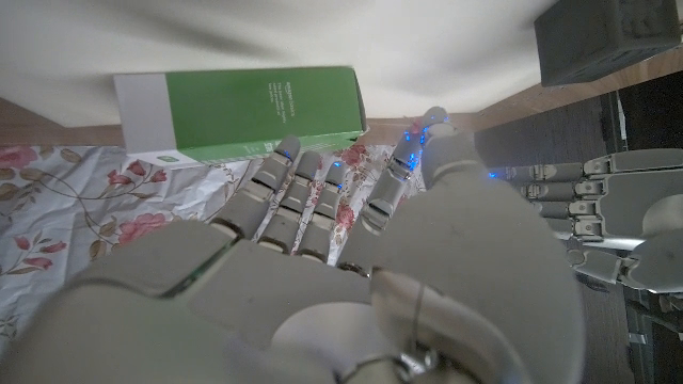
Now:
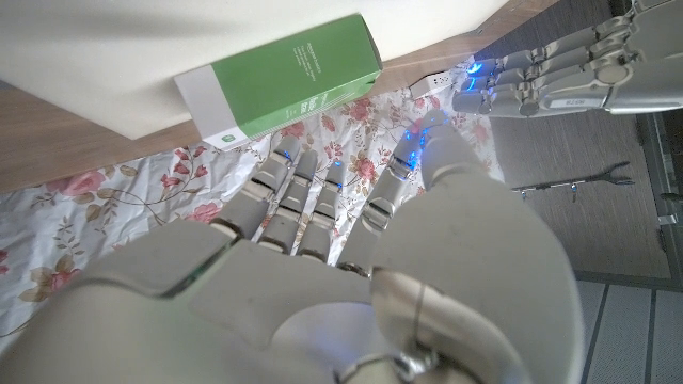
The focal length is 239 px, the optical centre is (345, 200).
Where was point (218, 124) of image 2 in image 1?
[153, 142]
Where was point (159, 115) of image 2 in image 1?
[100, 110]
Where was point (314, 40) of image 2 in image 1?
[294, 80]
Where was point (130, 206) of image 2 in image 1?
[58, 196]
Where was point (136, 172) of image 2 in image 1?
[79, 159]
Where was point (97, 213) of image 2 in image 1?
[11, 195]
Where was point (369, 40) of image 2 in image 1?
[358, 96]
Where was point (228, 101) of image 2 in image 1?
[174, 119]
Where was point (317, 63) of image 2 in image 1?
[293, 105]
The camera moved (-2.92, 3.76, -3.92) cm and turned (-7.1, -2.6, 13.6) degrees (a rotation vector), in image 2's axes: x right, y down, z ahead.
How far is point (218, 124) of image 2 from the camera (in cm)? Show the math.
In image 1: (153, 142)
Lens distortion: small
With the camera's turn undone = (153, 142) rotated by (7.1, 2.6, -13.6) degrees = (154, 158)
Shift in x = 154 - 218 = -64 px
Pixels from centre = 154 - 345 = -191 px
Depth = (focal length * move right - pixels from centre * move ahead) / shift = (239 * (-2.92) - (-191) * (-3.92)) / (-64) = (-697.88 - 748.72) / (-64) = -1446.6 / (-64) = 22.6 cm
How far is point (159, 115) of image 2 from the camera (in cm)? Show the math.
In image 1: (100, 110)
Lens distortion: small, but non-square pixels can throw off triangulation
Estimated depth ~ 27.3 cm
